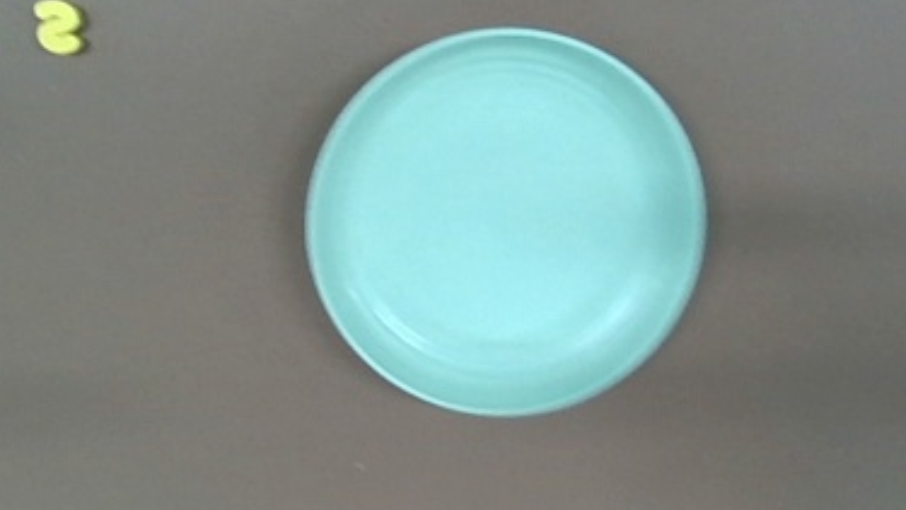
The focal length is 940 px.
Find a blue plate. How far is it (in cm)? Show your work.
Pixel: (508, 192)
Opposite edges: (308, 222), (704, 222)
Apparent span = 704 - 308 = 396 px
Physical span ~ 19.9 cm
Distance from the camera = focal length * physical span / apparent span = 940 * 19.9 / 396 = 47.2 cm
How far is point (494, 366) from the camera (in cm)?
50.9
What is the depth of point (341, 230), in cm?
47.8
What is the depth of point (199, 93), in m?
0.469
